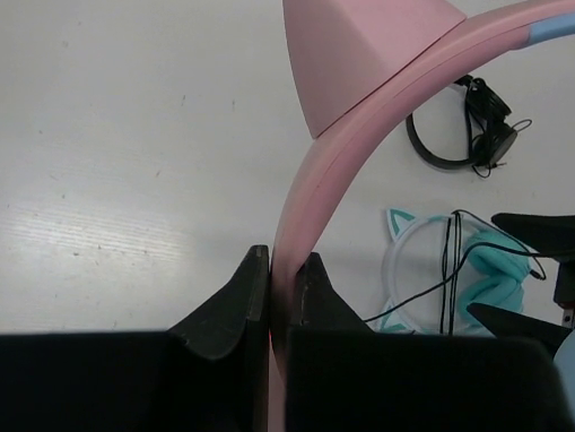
please estimate depth for the pink headband at <395, 80>
Roughly is fine. Tell me briefly.
Answer: 4 inches or so.
I want to know how far the spot at <314, 278> is from the camera. Roughly is fine. Answer in a sentence.
Answer: Its depth is about 4 inches.
How far away from the viewer does the spot at <276, 271> sit? Roughly is fine. Tell me briefly.
Answer: Maybe 5 inches.
the depth at the spot at <280, 182>? Roughly is fine. Tell me briefly.
Answer: 23 inches from the camera.
What distance is the spot at <259, 291> from the camera at? Roughly is fine. Answer in a sentence.
Answer: The camera is 4 inches from the spot at <259, 291>.
If I'm looking through this camera, how far away is the spot at <256, 310>? Roughly is fine. Tell me briefly.
Answer: 4 inches.
